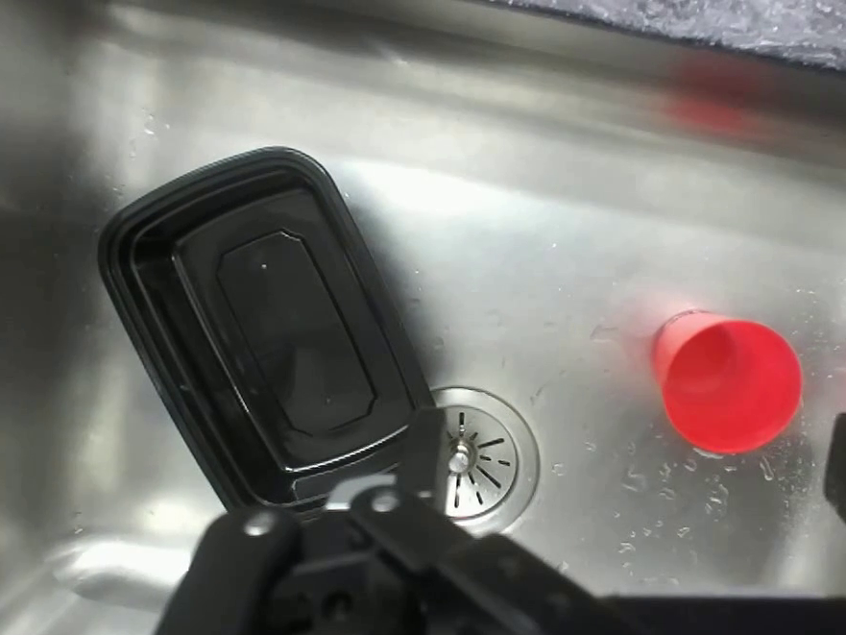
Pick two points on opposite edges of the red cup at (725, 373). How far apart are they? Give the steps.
Physical size ≈ 7.5 cm
Edges: (710, 452), (737, 319)
Size in pixels = sqrt((737 - 710)^2 + (452 - 319)^2) = 136 px
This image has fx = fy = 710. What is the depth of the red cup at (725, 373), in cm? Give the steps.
Distance = focal length * physical size / size in pixels = 710 * 7.5 / 136 = 39.2 cm
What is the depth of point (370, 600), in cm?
11.6
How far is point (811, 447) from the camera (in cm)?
46.9
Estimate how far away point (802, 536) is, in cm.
48.1
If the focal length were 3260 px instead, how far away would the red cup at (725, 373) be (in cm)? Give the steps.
Distance = focal length * physical size / size in pixels = 3260 * 7.5 / 136 = 179.8 cm
